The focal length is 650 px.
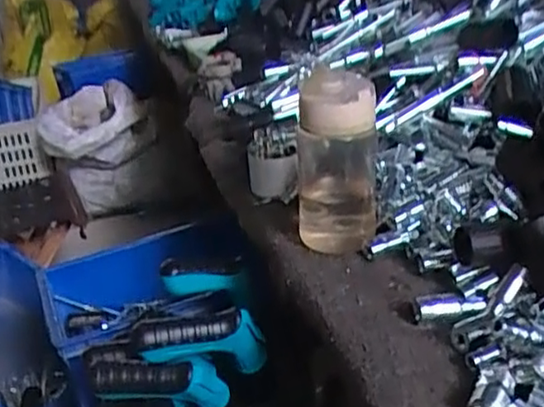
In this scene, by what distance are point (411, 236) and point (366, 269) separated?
55 mm

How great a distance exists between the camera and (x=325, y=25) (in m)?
1.08

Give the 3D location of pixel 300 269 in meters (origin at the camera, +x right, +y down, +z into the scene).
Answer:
(0.025, 0.059, 0.578)

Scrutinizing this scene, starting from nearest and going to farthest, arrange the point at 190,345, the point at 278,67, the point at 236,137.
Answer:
1. the point at 190,345
2. the point at 236,137
3. the point at 278,67

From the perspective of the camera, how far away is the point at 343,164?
1.934 feet

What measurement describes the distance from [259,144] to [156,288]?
445 mm

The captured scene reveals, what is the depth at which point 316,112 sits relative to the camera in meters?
0.53

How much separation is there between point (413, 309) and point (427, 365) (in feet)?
0.18

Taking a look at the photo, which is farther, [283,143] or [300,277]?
[283,143]

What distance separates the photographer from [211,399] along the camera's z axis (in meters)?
0.67

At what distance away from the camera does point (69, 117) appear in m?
2.31

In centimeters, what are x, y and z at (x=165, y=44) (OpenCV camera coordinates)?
(-25.2, -37.8, 154.5)

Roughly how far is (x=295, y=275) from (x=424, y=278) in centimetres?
11.2

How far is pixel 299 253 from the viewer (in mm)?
605

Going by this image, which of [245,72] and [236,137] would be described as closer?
[236,137]

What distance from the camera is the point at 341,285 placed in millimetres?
544

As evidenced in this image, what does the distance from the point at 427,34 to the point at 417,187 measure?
10.56 inches

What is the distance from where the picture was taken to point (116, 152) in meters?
2.01

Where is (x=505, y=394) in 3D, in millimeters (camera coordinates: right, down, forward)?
(143, 117, 398)

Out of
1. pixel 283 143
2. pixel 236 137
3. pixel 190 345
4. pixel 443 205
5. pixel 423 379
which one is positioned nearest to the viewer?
pixel 423 379

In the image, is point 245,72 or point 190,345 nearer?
point 190,345

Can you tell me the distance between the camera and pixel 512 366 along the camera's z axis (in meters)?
0.42

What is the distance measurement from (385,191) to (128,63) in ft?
6.45
